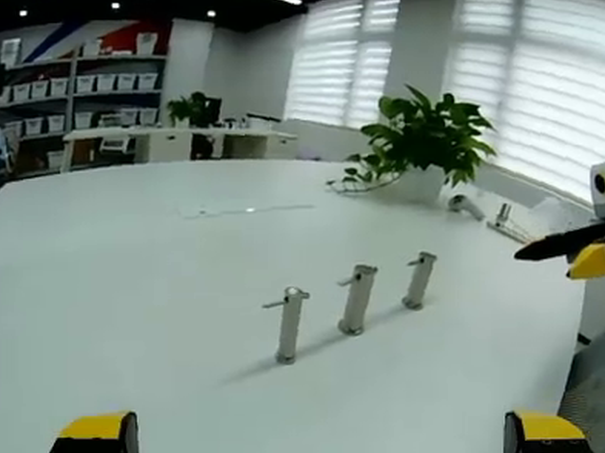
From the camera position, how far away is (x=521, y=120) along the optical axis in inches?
79.61

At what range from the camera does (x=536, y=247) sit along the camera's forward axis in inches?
11.21

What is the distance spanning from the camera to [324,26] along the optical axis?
3729mm

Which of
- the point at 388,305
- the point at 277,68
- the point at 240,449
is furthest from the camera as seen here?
the point at 277,68

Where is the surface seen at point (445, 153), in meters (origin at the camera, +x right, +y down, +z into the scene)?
(0.404, -0.221, 0.863)

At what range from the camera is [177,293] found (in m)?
0.320

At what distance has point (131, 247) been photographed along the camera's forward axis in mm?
405

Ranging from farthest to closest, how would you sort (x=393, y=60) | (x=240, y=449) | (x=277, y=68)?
(x=277, y=68) → (x=393, y=60) → (x=240, y=449)

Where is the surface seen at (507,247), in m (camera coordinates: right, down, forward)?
(0.505, 0.035, 0.697)

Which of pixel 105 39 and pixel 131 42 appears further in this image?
pixel 131 42

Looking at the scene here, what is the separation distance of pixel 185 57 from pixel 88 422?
5.705 m

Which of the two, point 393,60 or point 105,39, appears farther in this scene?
point 105,39

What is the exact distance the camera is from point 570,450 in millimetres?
55

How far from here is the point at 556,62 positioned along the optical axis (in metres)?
1.698

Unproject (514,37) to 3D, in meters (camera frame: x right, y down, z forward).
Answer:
(1.668, -1.630, 1.927)

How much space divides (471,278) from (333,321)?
289mm

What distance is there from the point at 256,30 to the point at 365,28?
2.618 m

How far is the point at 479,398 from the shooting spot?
0.726 feet

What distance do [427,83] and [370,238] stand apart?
8.846ft

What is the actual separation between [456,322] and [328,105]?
3755 millimetres

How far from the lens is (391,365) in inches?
10.13

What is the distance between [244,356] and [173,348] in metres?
0.060

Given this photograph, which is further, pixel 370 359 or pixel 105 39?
pixel 105 39
